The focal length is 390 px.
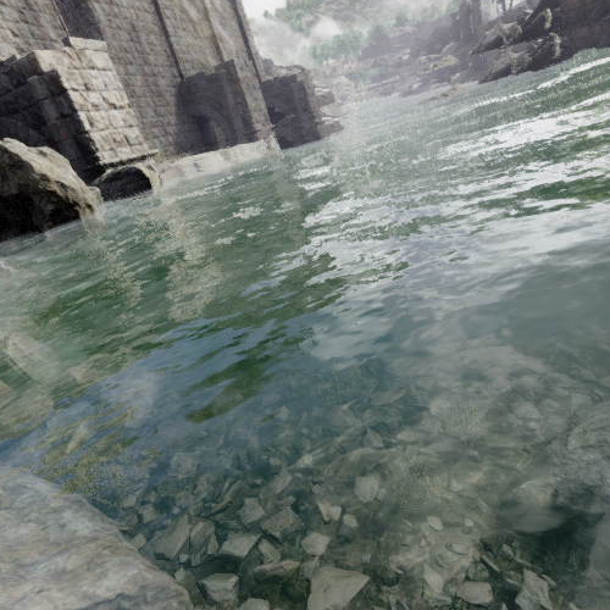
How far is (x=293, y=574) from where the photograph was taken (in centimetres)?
179

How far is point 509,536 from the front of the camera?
1734mm

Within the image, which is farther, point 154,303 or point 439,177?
point 439,177

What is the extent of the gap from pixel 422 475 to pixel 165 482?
153 centimetres

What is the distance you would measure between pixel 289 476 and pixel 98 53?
43.5 feet

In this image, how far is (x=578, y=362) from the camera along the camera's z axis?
2606mm

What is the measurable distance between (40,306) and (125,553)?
3.51 meters

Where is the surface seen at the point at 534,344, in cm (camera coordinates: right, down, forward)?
(176, 30, 291)

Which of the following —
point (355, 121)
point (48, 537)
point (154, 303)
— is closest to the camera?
point (48, 537)

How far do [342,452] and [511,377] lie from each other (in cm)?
126

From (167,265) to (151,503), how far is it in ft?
13.6

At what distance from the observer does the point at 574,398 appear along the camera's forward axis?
2.33m

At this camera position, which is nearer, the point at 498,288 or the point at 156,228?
the point at 498,288

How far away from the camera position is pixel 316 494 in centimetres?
211

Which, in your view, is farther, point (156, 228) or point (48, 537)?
point (156, 228)

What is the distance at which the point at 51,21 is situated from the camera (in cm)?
1347

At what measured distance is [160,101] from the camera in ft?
58.8

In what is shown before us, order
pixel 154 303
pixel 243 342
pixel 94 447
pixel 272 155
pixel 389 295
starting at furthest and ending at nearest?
pixel 272 155 → pixel 154 303 → pixel 389 295 → pixel 243 342 → pixel 94 447

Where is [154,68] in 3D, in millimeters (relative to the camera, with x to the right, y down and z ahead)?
(-6689, -10549, 17880)

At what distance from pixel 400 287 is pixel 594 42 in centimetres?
2604

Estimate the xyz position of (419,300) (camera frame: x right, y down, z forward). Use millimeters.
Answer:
(1127, -42, 3787)

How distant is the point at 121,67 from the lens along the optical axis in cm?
1607

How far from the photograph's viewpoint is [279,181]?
26.4 feet
